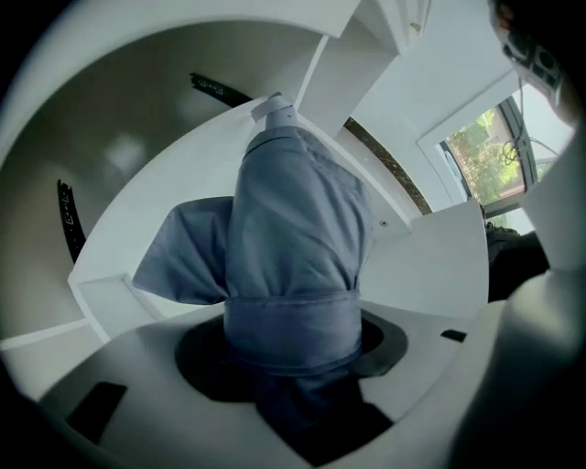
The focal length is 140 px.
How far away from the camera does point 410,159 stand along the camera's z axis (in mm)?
683

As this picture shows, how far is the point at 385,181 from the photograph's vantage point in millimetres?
816

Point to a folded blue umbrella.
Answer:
(298, 239)

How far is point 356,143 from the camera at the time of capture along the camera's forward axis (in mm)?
808

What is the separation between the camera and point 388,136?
2.191ft

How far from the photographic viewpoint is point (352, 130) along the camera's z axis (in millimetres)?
783

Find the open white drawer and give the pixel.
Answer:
(430, 274)

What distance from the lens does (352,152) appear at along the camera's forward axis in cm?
78.8

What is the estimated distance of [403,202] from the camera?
83.3 centimetres

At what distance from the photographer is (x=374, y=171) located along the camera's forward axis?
0.80 metres
